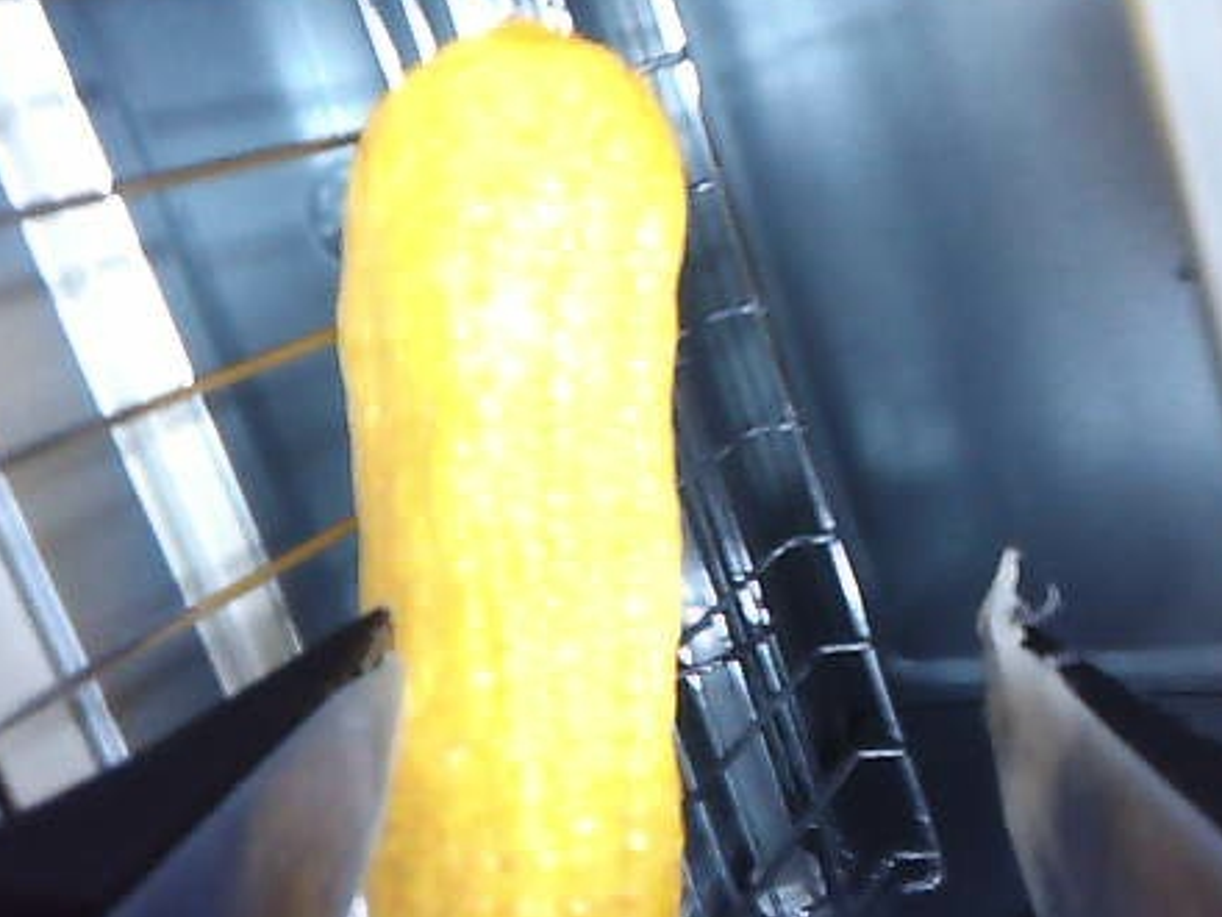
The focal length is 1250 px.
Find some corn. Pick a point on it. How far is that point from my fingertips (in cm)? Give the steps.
Where the fingertips would meet: pixel (701, 643), depth ≈ 13.4 cm
Corn: pixel (517, 546), depth ≈ 14.4 cm
Forward = object depth - fingertip depth = 14.4 - 13.4 = 1.0 cm
Right of the fingertips ≈ -2.1 cm
Down from the fingertips ≈ -0.9 cm
Total distance = √(forward² + right² + down²) = √(1.0² + (-2.1)² + (-0.9)²) = 2.5 cm
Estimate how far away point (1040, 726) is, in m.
0.106
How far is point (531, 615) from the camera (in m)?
0.144
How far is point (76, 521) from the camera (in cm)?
19.9
